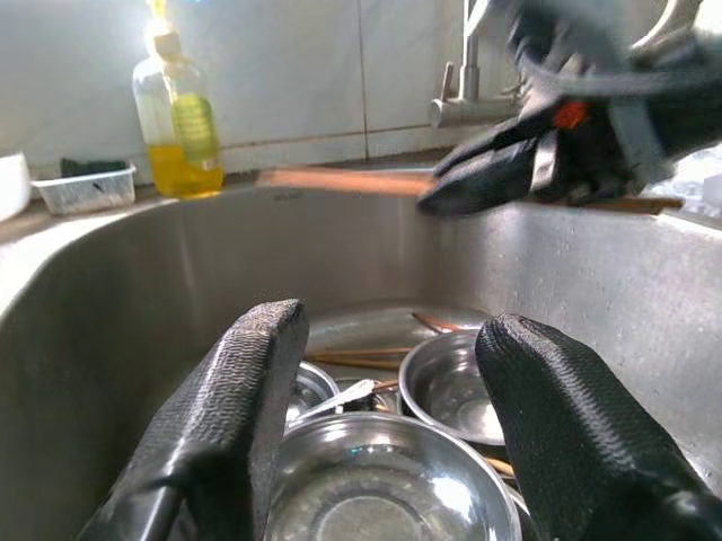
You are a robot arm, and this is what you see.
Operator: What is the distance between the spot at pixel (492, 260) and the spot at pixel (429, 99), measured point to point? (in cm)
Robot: 23.1 centimeters
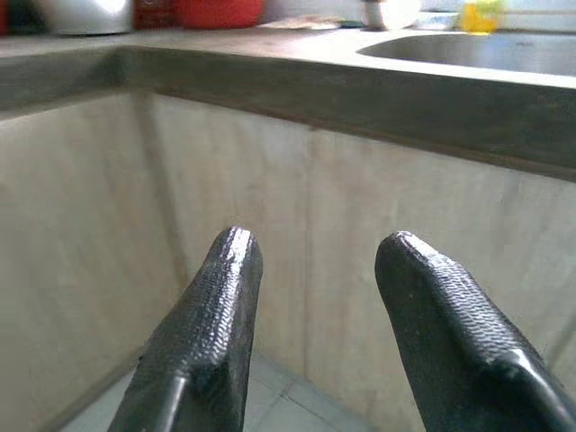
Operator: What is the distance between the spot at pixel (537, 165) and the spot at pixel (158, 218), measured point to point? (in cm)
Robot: 77.9 centimeters
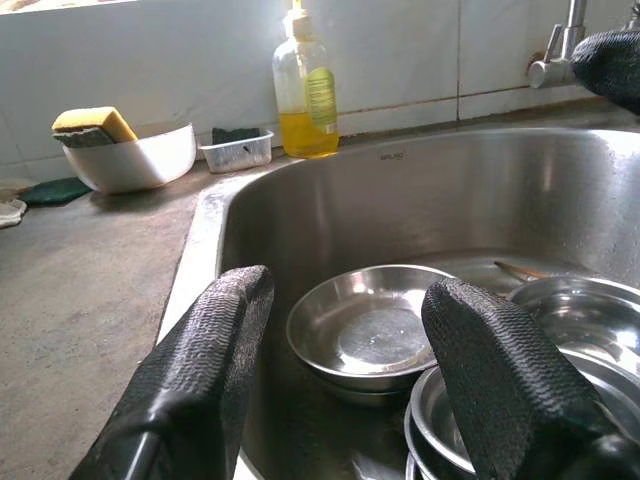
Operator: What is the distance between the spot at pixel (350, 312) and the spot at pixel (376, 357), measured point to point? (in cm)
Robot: 7.4 centimeters
